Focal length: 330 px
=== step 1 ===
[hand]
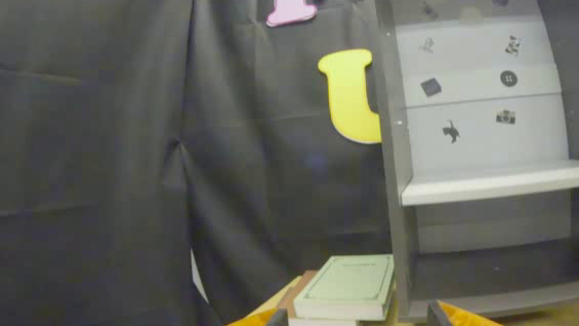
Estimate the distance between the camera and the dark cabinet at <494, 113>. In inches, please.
24.4 inches
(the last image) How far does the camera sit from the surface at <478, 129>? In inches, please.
25.2 inches
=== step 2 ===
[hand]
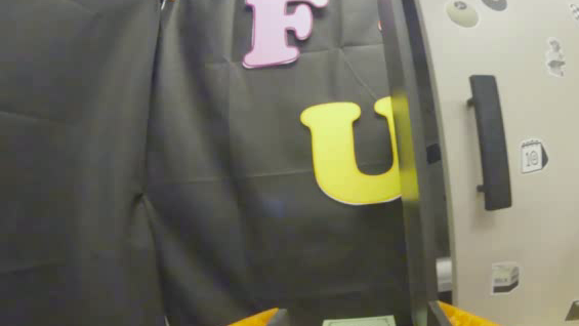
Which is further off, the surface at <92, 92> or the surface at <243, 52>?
The surface at <243, 52>
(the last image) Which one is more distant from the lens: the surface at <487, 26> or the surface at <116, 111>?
The surface at <116, 111>
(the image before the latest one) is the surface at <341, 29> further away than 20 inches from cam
Yes
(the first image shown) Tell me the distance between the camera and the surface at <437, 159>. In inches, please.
27.1 inches
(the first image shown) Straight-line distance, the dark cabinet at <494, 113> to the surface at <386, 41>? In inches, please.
13.3 inches
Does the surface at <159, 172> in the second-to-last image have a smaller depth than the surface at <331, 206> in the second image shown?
No
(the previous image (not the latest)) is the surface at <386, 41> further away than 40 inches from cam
No
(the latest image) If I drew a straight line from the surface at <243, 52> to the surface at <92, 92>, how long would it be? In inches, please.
20.5 inches
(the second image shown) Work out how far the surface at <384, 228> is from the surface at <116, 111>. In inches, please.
35.4 inches
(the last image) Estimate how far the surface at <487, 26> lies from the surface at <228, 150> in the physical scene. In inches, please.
31.9 inches
